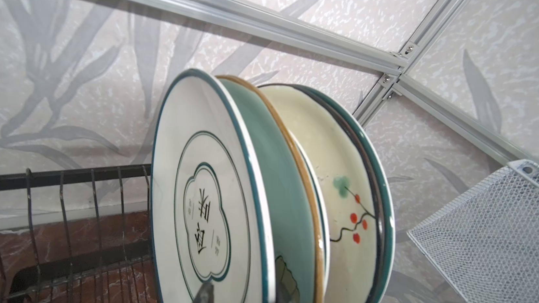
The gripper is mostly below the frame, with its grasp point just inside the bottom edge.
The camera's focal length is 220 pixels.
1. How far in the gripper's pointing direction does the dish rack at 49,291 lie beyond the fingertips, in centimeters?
16cm along the approach axis.
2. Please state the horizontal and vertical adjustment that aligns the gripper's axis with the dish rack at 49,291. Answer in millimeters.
Aligning the claw with the dish rack at 49,291 in gripper coordinates takes 299mm to the left and 227mm down.
